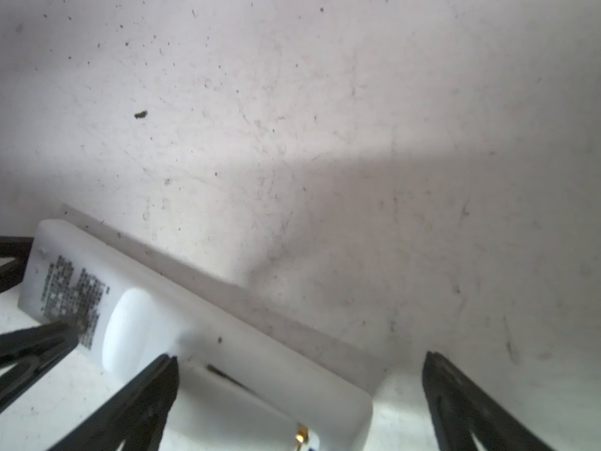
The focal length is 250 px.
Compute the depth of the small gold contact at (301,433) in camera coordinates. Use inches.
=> The depth is 3.7in.
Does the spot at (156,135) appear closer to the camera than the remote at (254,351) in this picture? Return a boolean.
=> false
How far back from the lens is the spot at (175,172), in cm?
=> Maybe 12.7cm.
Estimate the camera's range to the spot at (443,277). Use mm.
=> The spot at (443,277) sits about 103mm away.
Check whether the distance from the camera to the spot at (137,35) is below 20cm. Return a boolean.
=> true
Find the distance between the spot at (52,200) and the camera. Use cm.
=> About 14.5cm.
